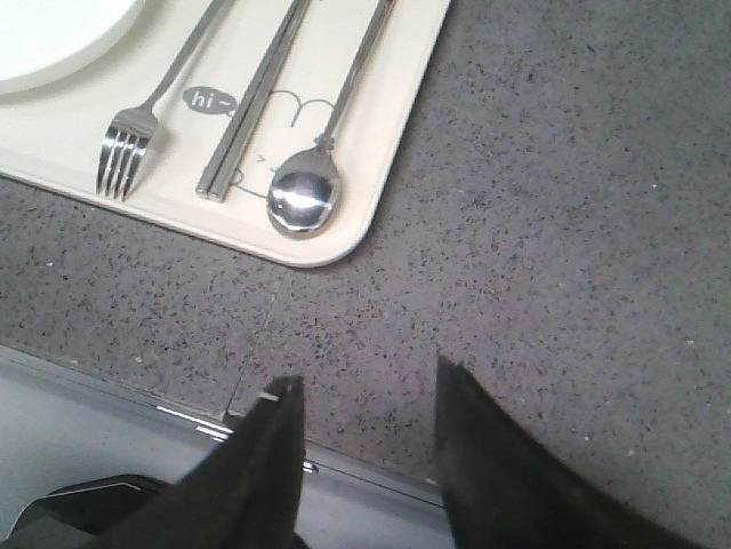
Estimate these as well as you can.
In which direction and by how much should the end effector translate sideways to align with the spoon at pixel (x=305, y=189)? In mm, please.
34 mm left
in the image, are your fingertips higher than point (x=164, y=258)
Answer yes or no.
No
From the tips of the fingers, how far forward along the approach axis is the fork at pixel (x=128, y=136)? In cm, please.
20.5 cm
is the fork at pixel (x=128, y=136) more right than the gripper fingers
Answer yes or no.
No
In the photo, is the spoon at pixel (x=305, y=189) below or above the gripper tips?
Above
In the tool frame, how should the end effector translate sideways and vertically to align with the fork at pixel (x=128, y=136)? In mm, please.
128 mm left and 27 mm up
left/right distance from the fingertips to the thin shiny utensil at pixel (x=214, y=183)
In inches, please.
3.3 in left
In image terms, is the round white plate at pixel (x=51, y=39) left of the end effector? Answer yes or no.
Yes
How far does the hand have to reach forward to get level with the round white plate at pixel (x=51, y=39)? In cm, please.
26.7 cm
